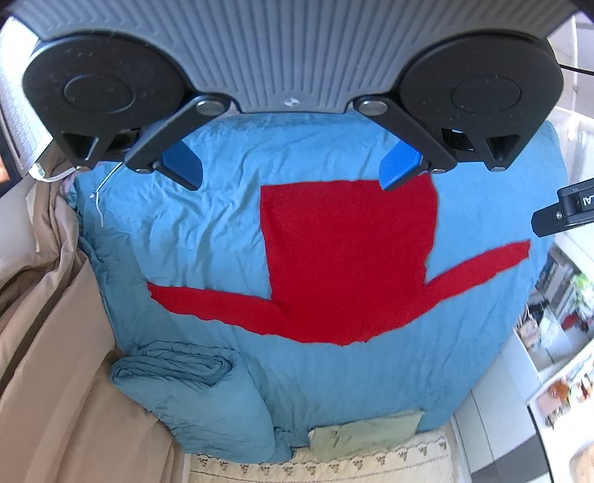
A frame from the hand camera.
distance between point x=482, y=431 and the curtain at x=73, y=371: 214.6 centimetres.
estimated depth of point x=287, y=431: 141.5 centimetres.
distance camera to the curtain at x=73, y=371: 55.4 centimetres.
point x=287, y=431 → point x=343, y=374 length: 72.3 centimetres.
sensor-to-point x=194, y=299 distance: 78.2 centimetres.
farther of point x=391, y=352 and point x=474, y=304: Point x=391, y=352.
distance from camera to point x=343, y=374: 104.8 centimetres.
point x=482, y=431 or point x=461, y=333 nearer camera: Point x=461, y=333.
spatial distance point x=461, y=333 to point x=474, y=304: 16.3 centimetres.
